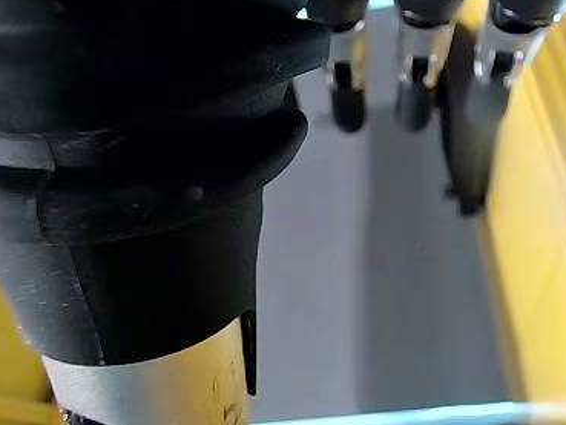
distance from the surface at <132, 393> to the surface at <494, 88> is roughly 138 mm
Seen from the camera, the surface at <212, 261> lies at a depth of 76 mm.
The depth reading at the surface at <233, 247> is 77 mm.
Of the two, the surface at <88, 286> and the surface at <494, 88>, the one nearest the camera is the surface at <88, 286>.
